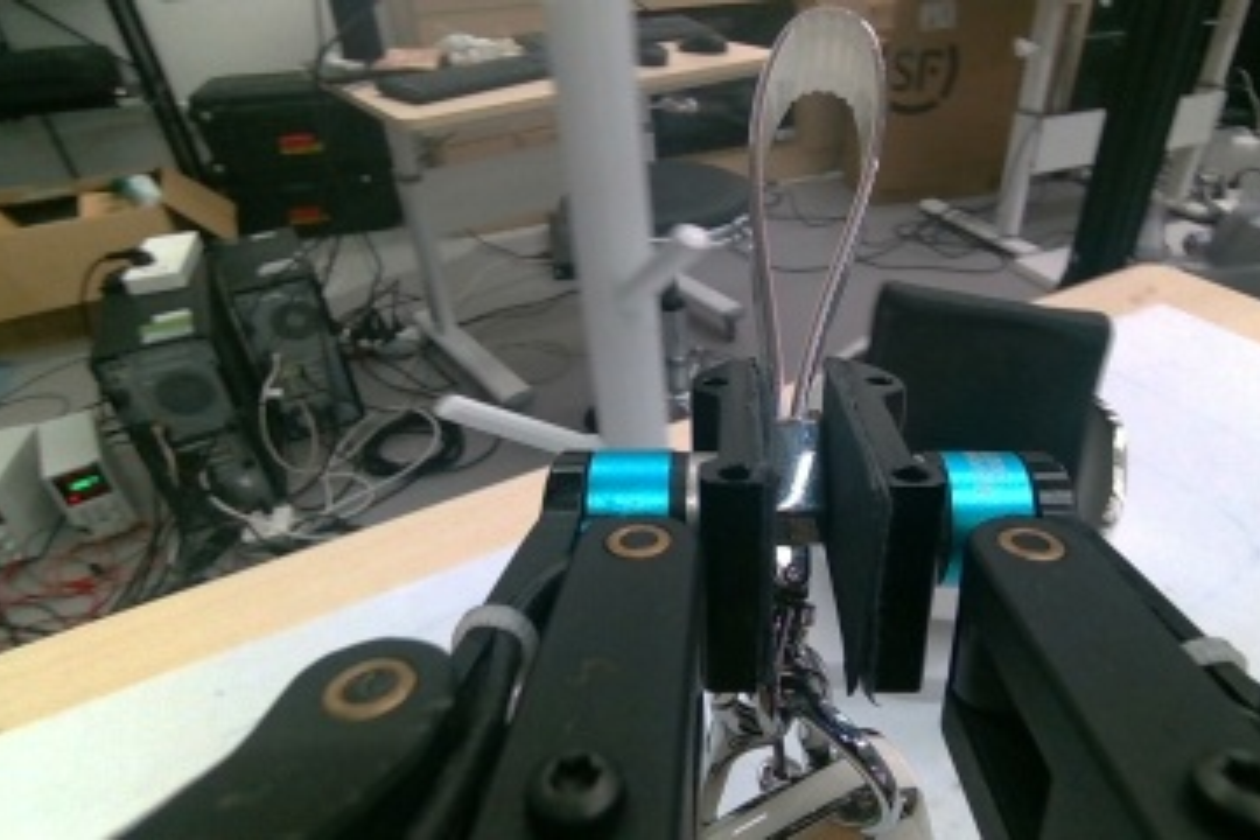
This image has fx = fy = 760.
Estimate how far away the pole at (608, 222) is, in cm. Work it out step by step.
True size ≈ 2.0 cm
Edge pixels: (573, 226), (649, 219)
Apparent size = √((649 - 573)² + (226 - 219)²) = 76 px
Depth = focal length × true size / apparent size = 760 × 2.0 / 76 = 20.0 cm
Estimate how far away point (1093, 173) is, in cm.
152.3
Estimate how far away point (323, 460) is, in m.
1.474
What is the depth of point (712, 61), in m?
1.490
